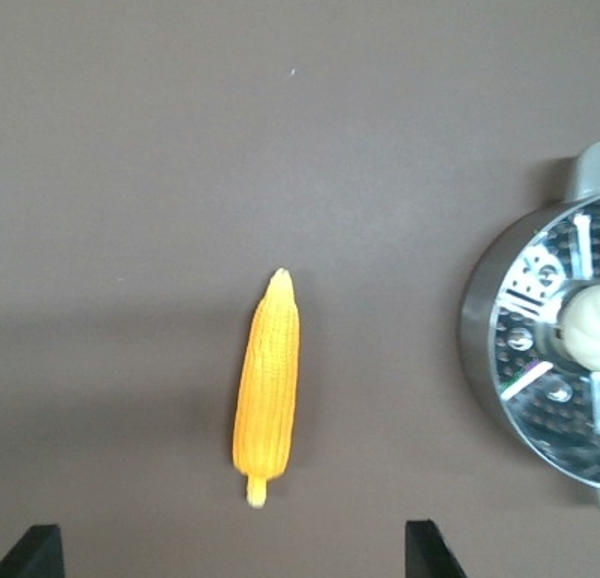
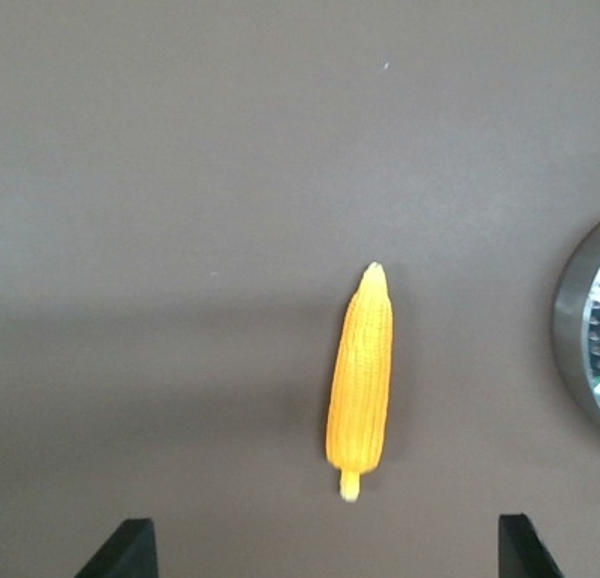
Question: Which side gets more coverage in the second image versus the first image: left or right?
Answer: left

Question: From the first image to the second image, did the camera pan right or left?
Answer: left

